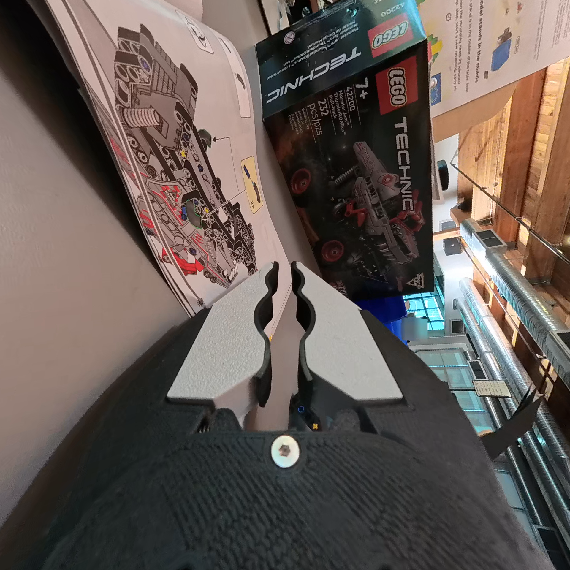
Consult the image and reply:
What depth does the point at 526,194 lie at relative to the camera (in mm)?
4352

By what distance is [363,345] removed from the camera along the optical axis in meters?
0.079

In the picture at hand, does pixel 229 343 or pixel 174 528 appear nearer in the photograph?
pixel 174 528

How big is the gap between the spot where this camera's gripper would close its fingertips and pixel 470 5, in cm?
38.9

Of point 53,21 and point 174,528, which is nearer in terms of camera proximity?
point 174,528

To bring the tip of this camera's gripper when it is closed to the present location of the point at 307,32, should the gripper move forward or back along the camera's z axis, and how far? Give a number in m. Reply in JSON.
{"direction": "forward", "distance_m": 0.071}

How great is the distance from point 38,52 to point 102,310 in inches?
3.14

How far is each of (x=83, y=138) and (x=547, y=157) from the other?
5263 mm

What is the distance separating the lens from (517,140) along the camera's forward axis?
4.064m

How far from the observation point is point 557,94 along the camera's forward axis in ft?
9.927

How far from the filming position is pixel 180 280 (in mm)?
105

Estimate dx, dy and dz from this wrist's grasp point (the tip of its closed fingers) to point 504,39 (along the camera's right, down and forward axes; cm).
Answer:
(27.2, -28.9, 14.3)

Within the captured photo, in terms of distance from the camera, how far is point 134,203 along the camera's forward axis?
8.4 cm

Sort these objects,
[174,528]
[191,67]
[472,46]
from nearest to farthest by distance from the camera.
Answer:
[174,528] → [191,67] → [472,46]

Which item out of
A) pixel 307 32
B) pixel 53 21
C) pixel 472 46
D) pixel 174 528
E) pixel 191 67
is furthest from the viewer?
pixel 472 46

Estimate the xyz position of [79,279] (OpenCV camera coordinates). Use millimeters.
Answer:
(-62, -2, 72)

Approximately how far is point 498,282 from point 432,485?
565.6 cm

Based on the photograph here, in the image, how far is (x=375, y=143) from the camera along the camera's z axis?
0.738ft

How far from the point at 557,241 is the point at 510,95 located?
5319 mm

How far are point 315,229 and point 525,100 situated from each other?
587.2 centimetres

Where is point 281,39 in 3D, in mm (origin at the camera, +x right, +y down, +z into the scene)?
(-4, -240, 235)

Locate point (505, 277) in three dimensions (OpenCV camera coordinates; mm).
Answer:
(3752, -124, 4070)

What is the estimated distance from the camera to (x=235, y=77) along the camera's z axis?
14.2 centimetres

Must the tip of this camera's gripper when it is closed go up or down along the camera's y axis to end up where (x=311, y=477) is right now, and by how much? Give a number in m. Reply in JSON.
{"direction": "down", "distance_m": 0.051}

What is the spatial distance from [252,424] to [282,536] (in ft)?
0.358

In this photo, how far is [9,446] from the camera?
0.178 feet

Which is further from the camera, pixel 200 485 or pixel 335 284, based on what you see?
pixel 335 284
